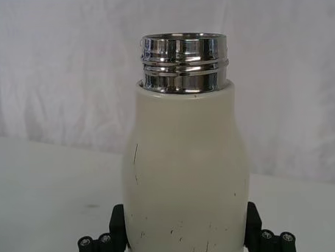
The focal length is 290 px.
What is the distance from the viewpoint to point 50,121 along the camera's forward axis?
677mm

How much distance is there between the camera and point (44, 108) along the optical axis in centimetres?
67.1

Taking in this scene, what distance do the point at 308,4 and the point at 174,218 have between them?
0.442 meters

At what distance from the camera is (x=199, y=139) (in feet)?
0.427

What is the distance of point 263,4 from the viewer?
0.462 m

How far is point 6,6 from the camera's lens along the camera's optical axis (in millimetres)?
620

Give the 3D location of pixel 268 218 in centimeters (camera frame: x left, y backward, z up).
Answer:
(-13.0, -37.3, -11.9)

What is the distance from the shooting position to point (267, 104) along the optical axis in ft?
1.669

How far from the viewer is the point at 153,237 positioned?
5.70 inches

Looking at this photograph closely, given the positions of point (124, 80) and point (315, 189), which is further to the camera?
point (124, 80)

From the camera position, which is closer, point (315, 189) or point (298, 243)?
point (298, 243)

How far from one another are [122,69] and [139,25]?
91 millimetres

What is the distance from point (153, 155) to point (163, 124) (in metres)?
0.016

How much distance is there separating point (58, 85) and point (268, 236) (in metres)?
0.586

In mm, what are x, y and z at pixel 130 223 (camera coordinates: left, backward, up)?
(19, -151, -50)

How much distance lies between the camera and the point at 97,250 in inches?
5.94

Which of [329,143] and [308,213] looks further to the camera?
[329,143]
